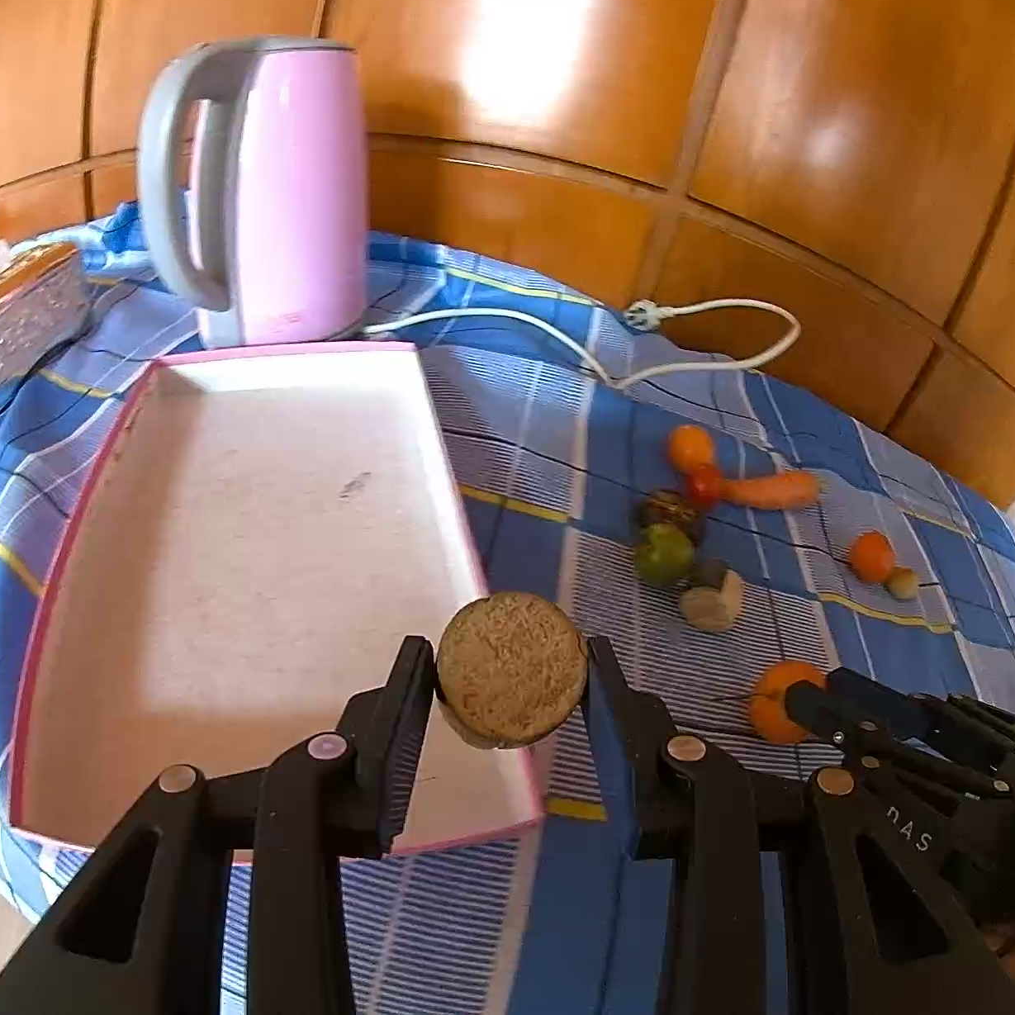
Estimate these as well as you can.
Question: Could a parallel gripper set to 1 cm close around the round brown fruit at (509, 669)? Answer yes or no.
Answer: no

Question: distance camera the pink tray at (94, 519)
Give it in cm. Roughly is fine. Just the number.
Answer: 19

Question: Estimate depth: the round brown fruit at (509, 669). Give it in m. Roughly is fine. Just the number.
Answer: 0.11

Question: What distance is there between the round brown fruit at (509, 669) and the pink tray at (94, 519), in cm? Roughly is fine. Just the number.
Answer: 22

